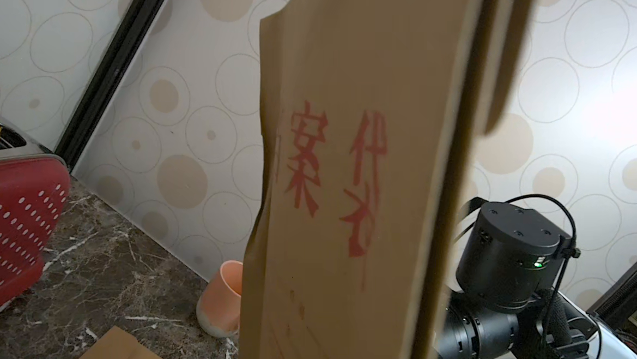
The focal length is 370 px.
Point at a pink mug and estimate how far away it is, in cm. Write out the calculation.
Location: (221, 299)
Endpoints: (216, 336), (221, 264)
Apparent size = sqrt((221 - 216)**2 + (336 - 264)**2) = 72 px
Physical size ~ 11.3 cm
Depth = focal length * physical size / apparent size = 370 * 11.3 / 72 = 58.1 cm
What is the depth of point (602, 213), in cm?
69.6
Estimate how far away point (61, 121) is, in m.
0.689
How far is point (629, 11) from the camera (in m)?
0.624
